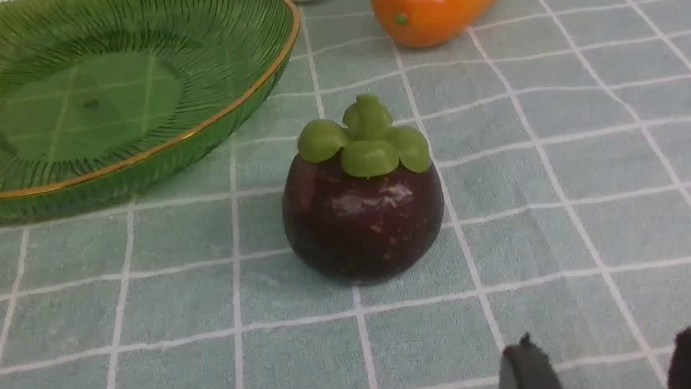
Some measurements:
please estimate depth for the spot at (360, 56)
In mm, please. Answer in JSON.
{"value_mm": 426}
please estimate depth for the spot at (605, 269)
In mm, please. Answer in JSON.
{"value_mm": 288}
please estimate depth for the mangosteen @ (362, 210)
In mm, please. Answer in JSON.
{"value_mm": 261}
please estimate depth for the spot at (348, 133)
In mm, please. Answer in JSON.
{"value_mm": 273}
